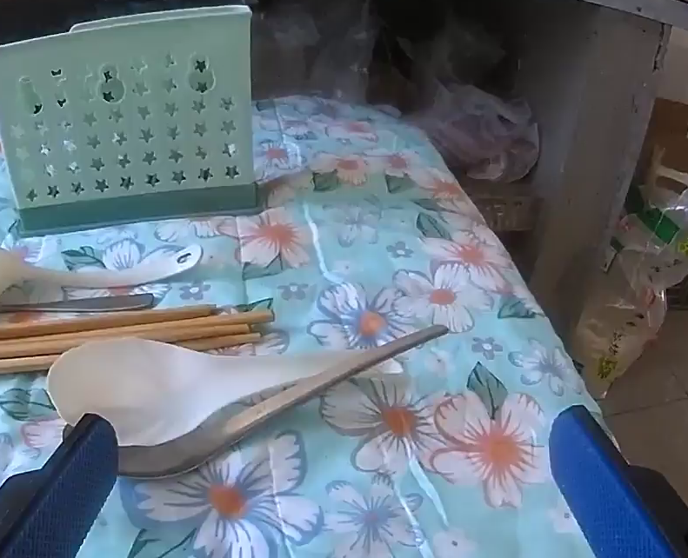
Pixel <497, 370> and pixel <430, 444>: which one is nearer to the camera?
Pixel <430, 444>.

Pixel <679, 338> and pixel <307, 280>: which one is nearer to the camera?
Pixel <307, 280>.

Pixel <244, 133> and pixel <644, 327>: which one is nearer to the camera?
Pixel <244, 133>.

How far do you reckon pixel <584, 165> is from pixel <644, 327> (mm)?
About 382 mm.

